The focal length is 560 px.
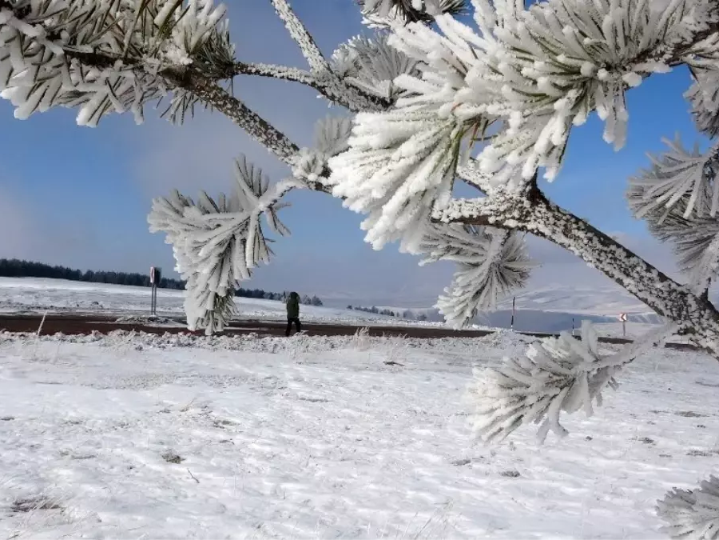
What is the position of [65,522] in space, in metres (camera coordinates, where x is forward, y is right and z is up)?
(2.99, -1.62, -1.38)

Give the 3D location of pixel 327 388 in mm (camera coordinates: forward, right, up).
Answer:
(7835, -459, -1648)

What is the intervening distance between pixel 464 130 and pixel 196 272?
1159mm

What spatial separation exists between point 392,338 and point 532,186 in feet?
46.2

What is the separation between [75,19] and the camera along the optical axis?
106cm

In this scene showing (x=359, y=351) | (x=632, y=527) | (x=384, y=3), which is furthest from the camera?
(x=359, y=351)

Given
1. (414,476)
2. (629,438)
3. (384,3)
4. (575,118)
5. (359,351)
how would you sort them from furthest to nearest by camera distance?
(359,351)
(629,438)
(414,476)
(384,3)
(575,118)

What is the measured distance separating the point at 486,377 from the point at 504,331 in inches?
861

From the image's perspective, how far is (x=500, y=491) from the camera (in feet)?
14.0

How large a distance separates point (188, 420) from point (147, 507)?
2.21 metres

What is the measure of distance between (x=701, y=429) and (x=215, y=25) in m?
7.44

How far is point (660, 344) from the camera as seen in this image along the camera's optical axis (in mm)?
1234

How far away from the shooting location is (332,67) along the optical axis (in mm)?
1776

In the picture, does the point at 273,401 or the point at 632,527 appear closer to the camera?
the point at 632,527

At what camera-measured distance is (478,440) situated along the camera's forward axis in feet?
4.00

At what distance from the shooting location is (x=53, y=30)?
3.43 ft

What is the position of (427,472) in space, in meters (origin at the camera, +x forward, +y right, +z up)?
(4.55, 0.54, -1.62)

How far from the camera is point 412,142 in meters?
0.74

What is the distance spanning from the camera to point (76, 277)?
61984 millimetres

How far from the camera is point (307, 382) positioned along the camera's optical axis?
818 centimetres

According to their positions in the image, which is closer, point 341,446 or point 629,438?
point 341,446

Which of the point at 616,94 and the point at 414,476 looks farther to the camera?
the point at 414,476

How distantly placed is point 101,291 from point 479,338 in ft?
87.4
